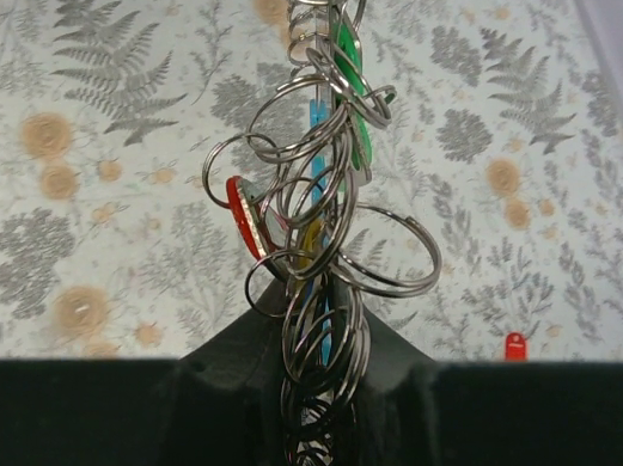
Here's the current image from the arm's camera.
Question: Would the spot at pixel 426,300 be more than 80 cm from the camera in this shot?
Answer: no

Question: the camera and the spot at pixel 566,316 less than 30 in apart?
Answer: yes

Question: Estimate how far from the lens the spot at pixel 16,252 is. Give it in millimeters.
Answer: 362 mm

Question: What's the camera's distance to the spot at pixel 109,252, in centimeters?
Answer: 37.8 cm

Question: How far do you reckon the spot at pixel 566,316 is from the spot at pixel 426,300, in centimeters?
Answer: 15.6 cm

